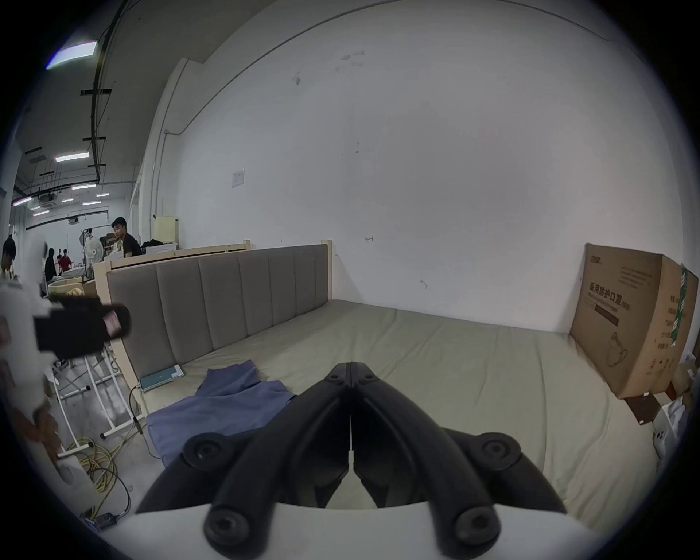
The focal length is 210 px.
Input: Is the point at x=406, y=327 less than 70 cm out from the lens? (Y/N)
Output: N
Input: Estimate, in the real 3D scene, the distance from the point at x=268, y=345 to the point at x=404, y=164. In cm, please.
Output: 110.5 cm
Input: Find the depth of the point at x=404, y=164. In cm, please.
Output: 99.5 cm
